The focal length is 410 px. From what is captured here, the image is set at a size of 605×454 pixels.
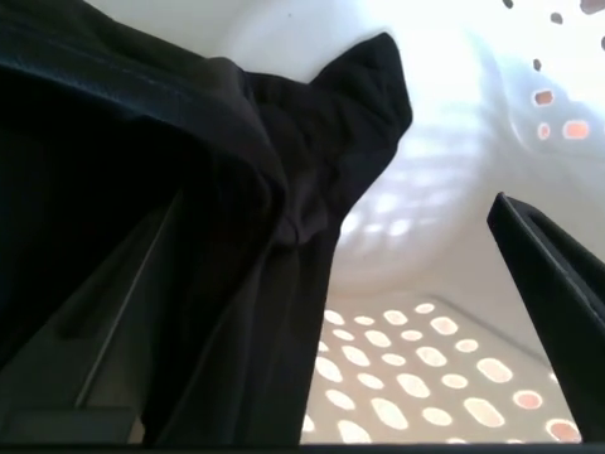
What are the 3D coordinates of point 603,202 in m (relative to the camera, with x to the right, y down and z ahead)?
(0.245, -0.020, 0.328)

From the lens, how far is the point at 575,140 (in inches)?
14.24

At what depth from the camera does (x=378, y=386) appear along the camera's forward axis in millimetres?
260

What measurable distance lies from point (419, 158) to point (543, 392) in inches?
9.56

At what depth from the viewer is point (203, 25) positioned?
0.364m

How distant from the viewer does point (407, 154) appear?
416 mm

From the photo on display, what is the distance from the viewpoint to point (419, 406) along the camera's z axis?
9.76 inches

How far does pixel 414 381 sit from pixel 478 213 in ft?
0.676

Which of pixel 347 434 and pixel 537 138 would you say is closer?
pixel 347 434

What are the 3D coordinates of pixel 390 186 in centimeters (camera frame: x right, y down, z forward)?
(8.9, -4.2, 41.7)

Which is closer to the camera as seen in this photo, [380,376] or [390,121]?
[380,376]

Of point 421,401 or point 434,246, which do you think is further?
point 434,246

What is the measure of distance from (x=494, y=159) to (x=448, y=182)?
0.050 meters

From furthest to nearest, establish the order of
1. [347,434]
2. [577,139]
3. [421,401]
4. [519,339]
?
[577,139] > [519,339] > [421,401] > [347,434]

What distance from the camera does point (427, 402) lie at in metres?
0.252

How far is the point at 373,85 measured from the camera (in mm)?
377

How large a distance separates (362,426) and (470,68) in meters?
0.355

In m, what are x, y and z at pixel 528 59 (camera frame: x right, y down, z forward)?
(0.218, -0.161, 0.389)

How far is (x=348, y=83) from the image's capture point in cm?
37.3

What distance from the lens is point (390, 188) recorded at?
418 millimetres

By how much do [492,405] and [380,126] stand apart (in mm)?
247

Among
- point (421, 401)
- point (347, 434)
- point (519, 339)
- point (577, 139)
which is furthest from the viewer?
point (577, 139)

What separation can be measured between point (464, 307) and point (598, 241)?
11.5cm
